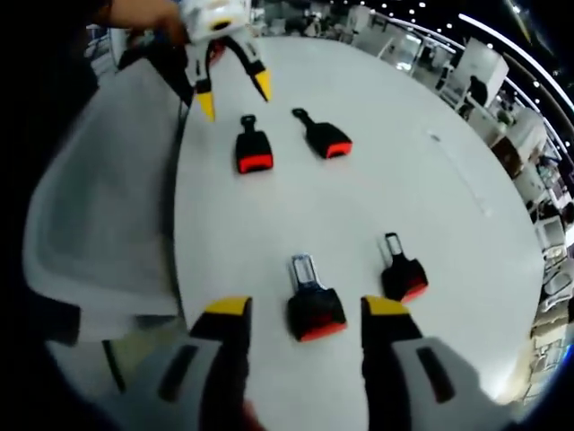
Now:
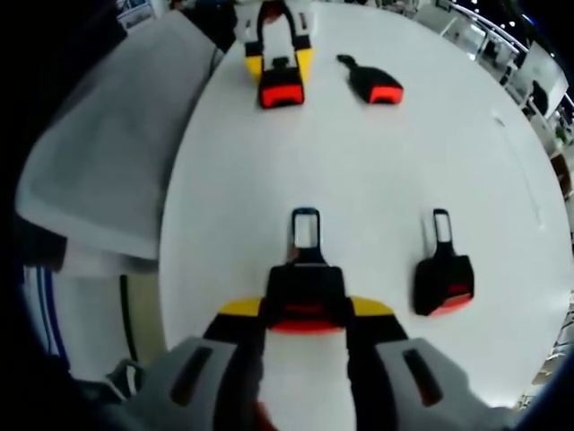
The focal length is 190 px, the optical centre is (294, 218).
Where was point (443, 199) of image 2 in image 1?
[393, 221]
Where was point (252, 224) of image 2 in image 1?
[258, 271]
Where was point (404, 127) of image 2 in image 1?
[354, 173]
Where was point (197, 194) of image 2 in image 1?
[203, 253]
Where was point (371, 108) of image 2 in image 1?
[328, 161]
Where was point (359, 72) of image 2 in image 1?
[314, 130]
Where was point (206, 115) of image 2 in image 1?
[189, 178]
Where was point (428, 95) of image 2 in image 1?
[370, 136]
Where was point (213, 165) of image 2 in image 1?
[210, 227]
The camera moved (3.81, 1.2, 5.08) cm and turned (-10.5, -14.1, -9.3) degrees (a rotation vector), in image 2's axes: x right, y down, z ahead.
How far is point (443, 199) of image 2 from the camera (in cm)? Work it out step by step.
Same point in image 1: (393, 221)
Lens distortion: too large to triangulate
Estimated depth ≈ 14.3 cm
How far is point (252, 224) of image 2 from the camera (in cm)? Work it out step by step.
Same point in image 1: (258, 271)
Lens distortion: small
Corrected for the turn = (258, 271) rotated by (10.5, 14.1, 9.3) degrees = (301, 232)
Disparity in x = 301 - 252 = 49 px
Pixels from centre = 301 - 294 = 7 px
Depth = (focal length × move right - pixels from centre × move ahead) / disparity = (190 × 3.81 - 7 × 5.08) / 49 = (723.9 - 35.56) / 49 = 688.34 / 49 = 14.0 cm
